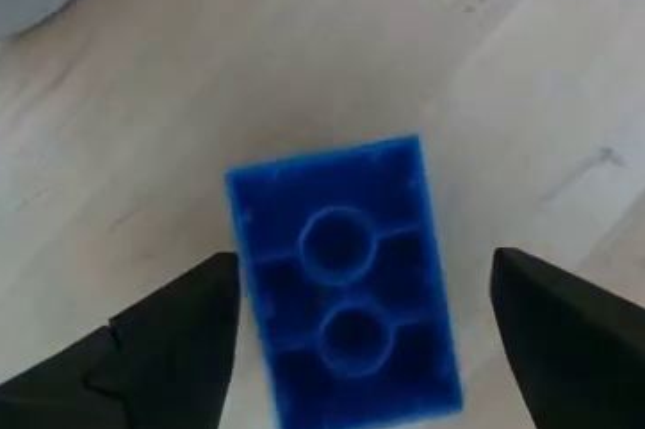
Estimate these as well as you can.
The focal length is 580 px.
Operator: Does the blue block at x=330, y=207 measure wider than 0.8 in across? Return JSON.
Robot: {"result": true}
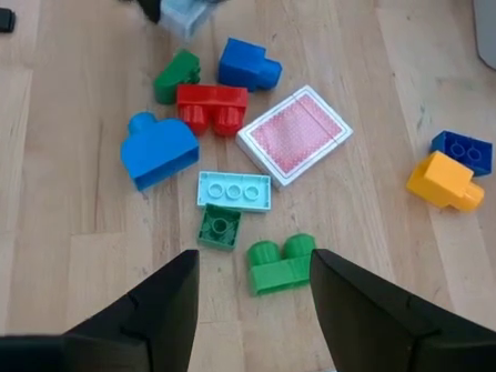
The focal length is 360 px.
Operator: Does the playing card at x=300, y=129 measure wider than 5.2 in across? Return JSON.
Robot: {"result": false}
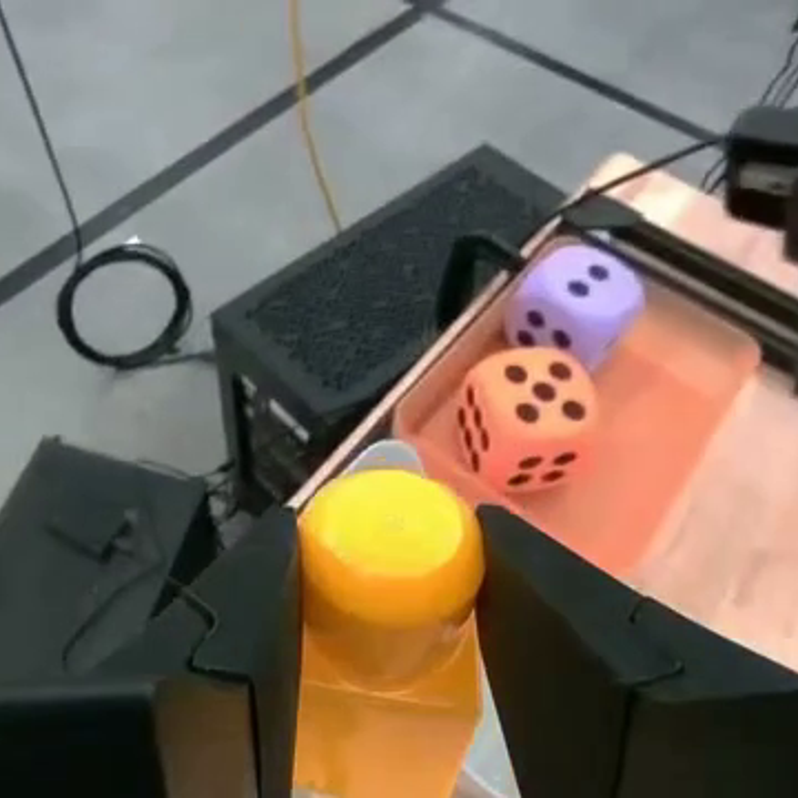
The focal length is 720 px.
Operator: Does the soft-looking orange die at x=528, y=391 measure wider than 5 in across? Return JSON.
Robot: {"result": false}
